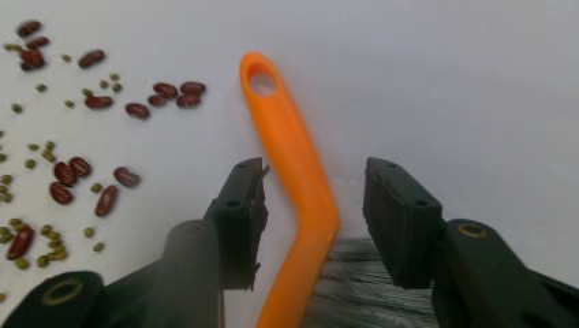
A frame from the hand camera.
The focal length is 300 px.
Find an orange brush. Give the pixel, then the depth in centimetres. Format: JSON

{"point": [294, 178], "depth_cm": 14.5}

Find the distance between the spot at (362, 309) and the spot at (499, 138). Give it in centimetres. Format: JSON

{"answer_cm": 11.3}

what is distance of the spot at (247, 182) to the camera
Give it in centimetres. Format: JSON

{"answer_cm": 8.5}

